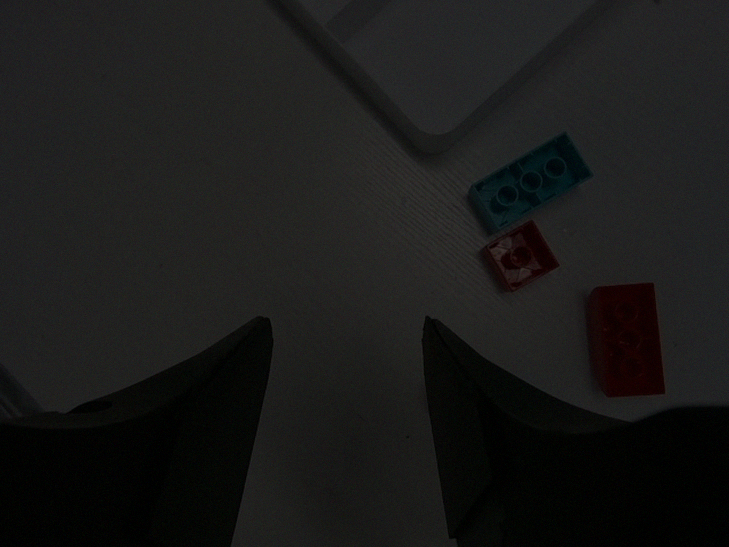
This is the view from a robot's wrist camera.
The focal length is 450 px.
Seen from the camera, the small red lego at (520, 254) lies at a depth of 27 cm.
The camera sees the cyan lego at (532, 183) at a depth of 27 cm.
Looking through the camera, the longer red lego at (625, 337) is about 26 cm away.
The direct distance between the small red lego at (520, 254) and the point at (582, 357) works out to 8 cm.
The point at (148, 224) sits 31 cm from the camera.
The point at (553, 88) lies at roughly 28 cm from the camera.
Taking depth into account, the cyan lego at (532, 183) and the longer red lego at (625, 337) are 11 cm apart.
